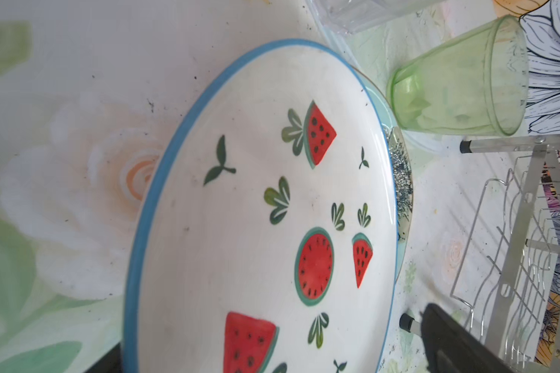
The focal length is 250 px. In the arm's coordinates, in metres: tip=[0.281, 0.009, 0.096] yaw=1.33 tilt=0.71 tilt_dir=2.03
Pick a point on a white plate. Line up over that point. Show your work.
White plate: at (292, 249)
Spot straight below the gripper: (223, 256)
Error right in the image ≈ 0.019 m
Error up in the image ≈ 0.014 m
Image right, in the arm's axes = (cos(yaw), sin(yaw)) = (cos(1.33), sin(1.33)) = (0.238, 0.971)
Image up, in the arm's axes = (-sin(yaw), cos(yaw)) = (-0.971, 0.238)
Move = error right × image right + error up × image up = 0.019 × (0.238, 0.971) + 0.014 × (-0.971, 0.238) = (-0.009, 0.022) m
Target = tip + move = (0.281, 0.009) + (-0.009, 0.022) = (0.272, 0.031) m
Length of the move = √((-0.009)² + 0.022²) = 0.024 m
Lined up already (within 0.02 m)? 0.024 ≥ 0.02, so no
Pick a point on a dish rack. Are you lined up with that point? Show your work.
Dish rack: at (508, 306)
Spot straight below the gripper: (223, 256)
Error right in the image ≈ 0.240 m
Error up in the image ≈ -0.066 m
Image right, in the arm's axes = (cos(yaw), sin(yaw)) = (cos(1.33), sin(1.33)) = (0.238, 0.971)
Image up, in the arm's axes = (-sin(yaw), cos(yaw)) = (-0.971, 0.238)
Move = error right × image right + error up × image up = 0.240 × (0.238, 0.971) + (-0.066) × (-0.971, 0.238) = (0.121, 0.217) m
Target = tip + move = (0.281, 0.009) + (0.121, 0.217) = (0.402, 0.226) m
Length of the move = √(0.121² + 0.217²) = 0.248 m
Lined up (within 0.02 m)? 0.248 ≥ 0.02, so no
